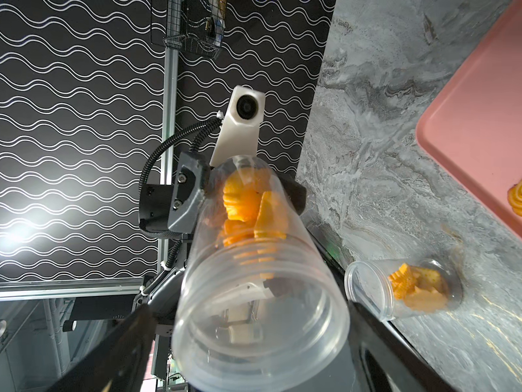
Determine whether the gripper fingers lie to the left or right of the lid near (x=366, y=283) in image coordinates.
Left
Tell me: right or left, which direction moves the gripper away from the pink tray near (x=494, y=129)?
Left
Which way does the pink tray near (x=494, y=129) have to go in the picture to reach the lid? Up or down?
Down
